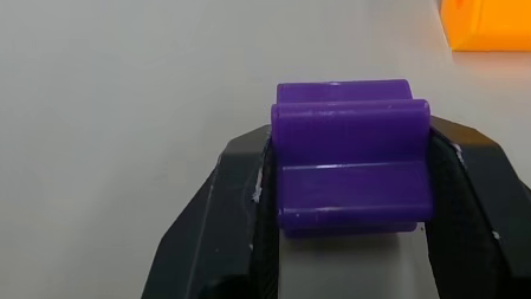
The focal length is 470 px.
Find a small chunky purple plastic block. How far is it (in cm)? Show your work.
Position in the image: (349, 140)
Edge pixels: (349, 81), (354, 231)
Size in the image = sqrt((354 - 349)**2 + (231 - 81)**2) = 150 px
Real size ~ 2.9 cm
Distance = focal length * real size / size in the image = 470 * 2.9 / 150 = 9.1 cm
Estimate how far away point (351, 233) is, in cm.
8.7
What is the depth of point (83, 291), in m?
0.091
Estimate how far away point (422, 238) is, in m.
0.099
